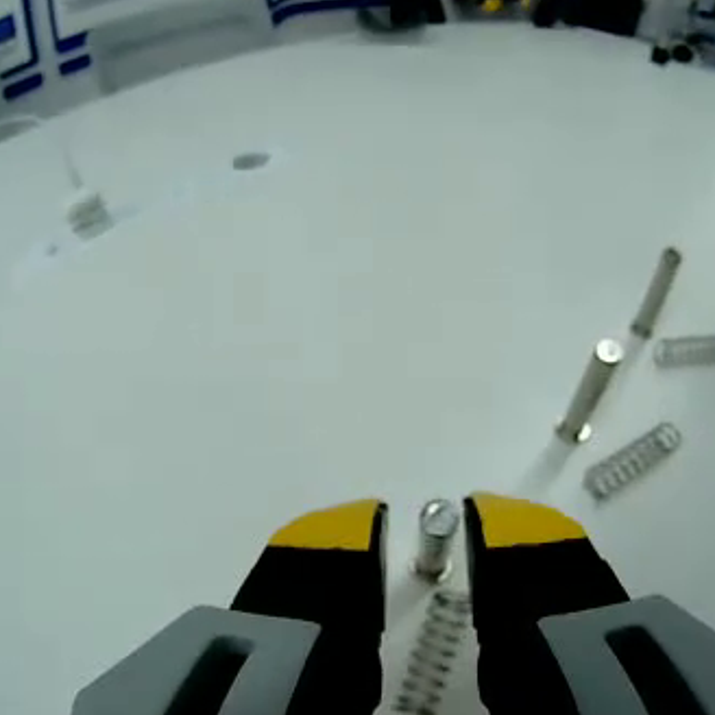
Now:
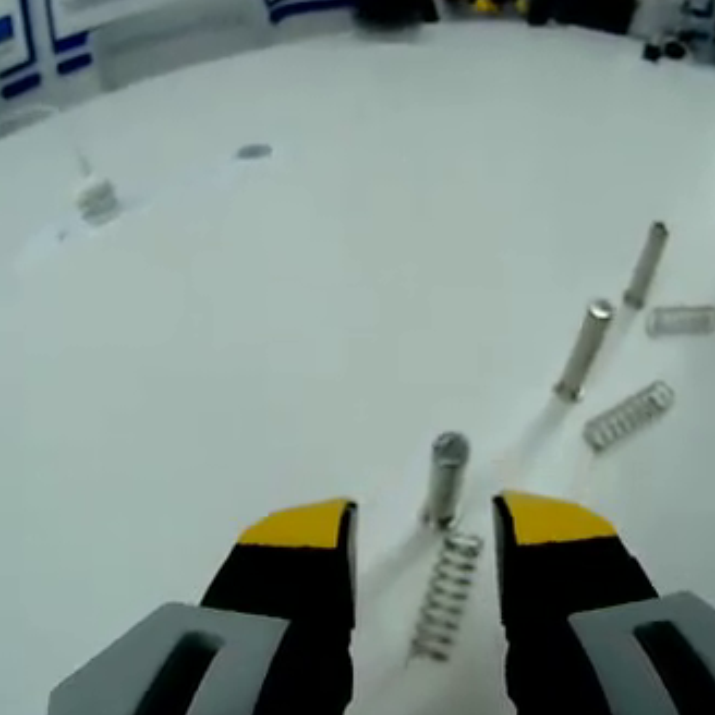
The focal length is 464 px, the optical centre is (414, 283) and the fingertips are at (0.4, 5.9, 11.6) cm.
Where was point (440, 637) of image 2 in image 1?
[429, 694]
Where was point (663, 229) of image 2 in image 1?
[676, 256]
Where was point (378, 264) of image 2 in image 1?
[376, 287]
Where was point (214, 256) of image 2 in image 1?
[207, 274]
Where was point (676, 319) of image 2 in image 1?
[686, 350]
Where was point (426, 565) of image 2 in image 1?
[417, 619]
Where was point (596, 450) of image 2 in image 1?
[598, 497]
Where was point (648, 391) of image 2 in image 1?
[654, 433]
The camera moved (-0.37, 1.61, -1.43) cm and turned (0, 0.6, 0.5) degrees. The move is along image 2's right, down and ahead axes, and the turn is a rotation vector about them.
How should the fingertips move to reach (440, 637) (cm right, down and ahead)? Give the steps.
Same point in image 1: (429, 694)
Lens distortion: too large to triangulate
Depth ≈ 13.0 cm
Right of the camera ≈ 0.9 cm
Down from the camera ≈ 12.6 cm
From the fingertips = (right, down, depth) - fingertips = (0.9, 12.6, 13.0) - (0.4, 5.9, 11.6) = (0.5, 6.7, 1.4) cm
Between the fingers? no
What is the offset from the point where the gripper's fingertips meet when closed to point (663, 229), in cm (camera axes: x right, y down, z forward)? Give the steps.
Same point in image 1: (676, 256)
Lens distortion: too large to triangulate
Depth ≈ 23.8 cm
Right of the camera ≈ 14.3 cm
Down from the camera ≈ -3.0 cm
From the fingertips = (right, down, depth) - fingertips = (14.3, -3.0, 23.8) - (0.4, 5.9, 11.6) = (13.9, -8.9, 12.2) cm
Between the fingers? no
